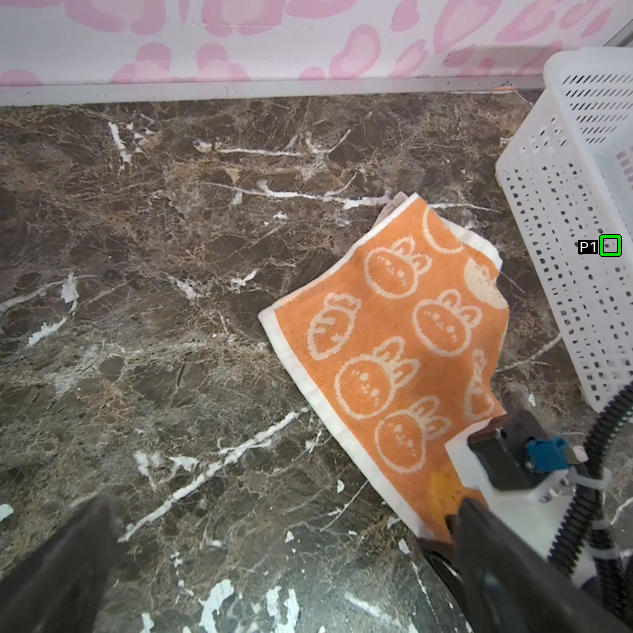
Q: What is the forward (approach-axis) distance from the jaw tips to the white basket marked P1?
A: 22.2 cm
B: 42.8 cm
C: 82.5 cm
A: A: 22.2 cm
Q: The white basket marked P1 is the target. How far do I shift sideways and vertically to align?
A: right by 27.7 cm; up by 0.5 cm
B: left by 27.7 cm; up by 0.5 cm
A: A: right by 27.7 cm; up by 0.5 cm
